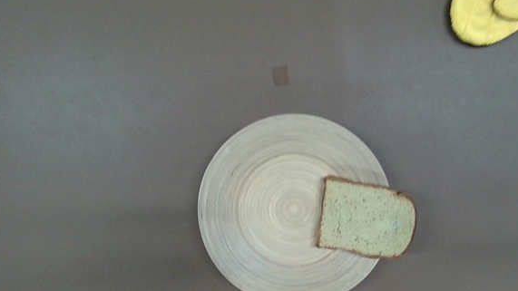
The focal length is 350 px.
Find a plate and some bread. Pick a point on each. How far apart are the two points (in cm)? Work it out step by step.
Plate: pixel (262, 183), depth ≈ 56.8 cm
Bread: pixel (367, 219), depth ≈ 53.0 cm
Offset in the image plane ≈ 17.0 cm
Depth offset = 56.8 - 53.0 = 3.8 cm
Straight-line distance = sqrt(offset in the image plane^2 + depth offset^2) = sqrt(17.0^2 + 3.8^2) = 17.4 cm
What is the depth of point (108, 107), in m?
0.562
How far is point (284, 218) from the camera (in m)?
0.577
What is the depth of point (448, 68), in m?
0.538
